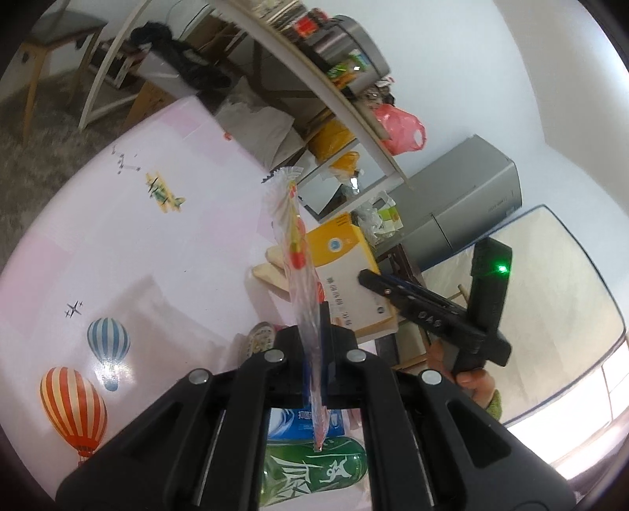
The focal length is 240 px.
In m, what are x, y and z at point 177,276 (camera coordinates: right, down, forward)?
(-0.150, 0.027, 0.228)

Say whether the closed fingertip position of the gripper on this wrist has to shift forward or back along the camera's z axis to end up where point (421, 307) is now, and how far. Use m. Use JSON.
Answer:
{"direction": "forward", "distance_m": 0.046}

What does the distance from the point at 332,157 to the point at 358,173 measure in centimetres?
76.3

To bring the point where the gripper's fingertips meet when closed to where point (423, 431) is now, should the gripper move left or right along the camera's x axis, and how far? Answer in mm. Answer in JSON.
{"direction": "right", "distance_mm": 32}

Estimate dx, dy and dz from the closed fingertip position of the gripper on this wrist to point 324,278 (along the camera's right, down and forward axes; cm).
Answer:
(0.8, -0.6, 12.9)

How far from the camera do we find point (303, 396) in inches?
2.66

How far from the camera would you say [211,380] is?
6.4 centimetres

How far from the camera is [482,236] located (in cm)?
179.4

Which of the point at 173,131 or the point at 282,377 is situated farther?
the point at 173,131

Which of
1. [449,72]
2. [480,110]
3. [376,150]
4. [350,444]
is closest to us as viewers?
[350,444]

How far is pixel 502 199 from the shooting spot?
1582mm

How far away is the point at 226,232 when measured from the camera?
33.0cm

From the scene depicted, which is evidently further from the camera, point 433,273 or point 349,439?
point 433,273

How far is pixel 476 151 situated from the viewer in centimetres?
168.5

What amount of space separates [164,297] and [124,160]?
7.61 inches

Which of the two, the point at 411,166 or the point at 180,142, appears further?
the point at 411,166

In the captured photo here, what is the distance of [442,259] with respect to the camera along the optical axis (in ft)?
6.302

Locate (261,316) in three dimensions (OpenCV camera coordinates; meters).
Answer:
(-0.071, 0.084, 0.298)

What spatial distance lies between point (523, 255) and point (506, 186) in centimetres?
58.4

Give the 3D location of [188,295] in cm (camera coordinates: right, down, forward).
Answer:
(-13.6, 4.7, 22.8)

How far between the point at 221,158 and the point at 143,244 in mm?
270

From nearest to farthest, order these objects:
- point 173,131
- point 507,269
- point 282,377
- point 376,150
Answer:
point 282,377, point 507,269, point 173,131, point 376,150

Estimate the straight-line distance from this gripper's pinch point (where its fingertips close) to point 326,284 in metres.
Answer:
0.129

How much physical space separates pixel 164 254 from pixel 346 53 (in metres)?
0.661

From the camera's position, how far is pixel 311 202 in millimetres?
1667

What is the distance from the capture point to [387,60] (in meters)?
1.437

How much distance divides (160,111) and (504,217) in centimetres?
244.4
